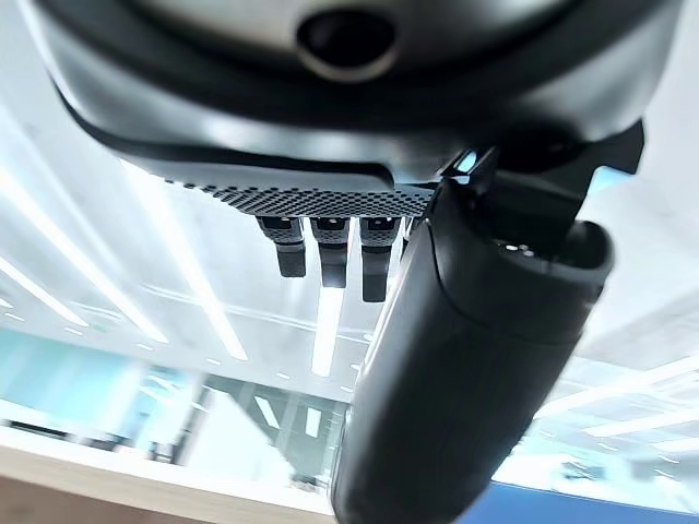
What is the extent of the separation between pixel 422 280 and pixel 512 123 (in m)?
0.03

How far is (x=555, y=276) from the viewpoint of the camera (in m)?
0.05

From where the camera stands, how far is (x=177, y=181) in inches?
2.48

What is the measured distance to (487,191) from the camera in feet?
0.17

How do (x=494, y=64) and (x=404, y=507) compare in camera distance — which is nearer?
(x=494, y=64)

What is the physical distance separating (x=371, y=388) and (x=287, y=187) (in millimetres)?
47

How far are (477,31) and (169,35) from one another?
0.04m

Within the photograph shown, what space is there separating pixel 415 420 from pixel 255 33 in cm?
6.9

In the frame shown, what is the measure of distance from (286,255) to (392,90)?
0.510ft

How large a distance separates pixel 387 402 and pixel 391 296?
2.2cm

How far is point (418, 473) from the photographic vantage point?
7.2 centimetres

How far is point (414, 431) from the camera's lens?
69 millimetres

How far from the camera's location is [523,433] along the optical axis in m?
0.07

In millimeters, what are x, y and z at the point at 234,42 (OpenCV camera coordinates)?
(-16, -28, 40)

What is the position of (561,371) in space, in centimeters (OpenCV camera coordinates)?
(3.6, 1.8, 6.0)

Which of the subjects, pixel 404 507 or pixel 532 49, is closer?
pixel 532 49

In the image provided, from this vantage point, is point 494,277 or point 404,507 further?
point 404,507

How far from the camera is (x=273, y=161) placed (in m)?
0.05

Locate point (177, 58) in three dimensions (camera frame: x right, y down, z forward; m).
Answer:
(-0.023, -0.027, 0.041)

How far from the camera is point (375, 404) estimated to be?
7.3cm

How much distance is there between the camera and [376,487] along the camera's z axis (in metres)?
0.08
